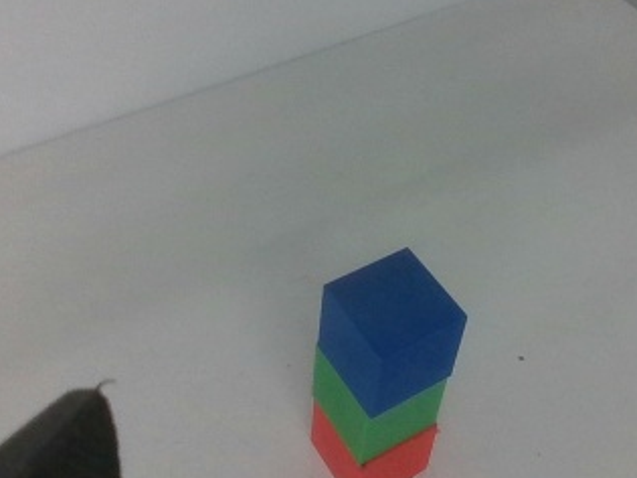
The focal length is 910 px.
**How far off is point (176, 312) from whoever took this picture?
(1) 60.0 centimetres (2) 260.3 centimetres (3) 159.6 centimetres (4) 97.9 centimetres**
(1)

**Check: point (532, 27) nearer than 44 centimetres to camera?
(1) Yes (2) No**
(2)

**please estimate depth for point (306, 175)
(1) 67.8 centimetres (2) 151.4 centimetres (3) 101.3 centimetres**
(1)

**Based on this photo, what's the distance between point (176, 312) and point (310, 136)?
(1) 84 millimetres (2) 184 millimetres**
(2)

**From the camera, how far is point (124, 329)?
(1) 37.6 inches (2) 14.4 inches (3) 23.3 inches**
(3)

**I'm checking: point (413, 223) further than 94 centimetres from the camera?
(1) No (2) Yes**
(1)

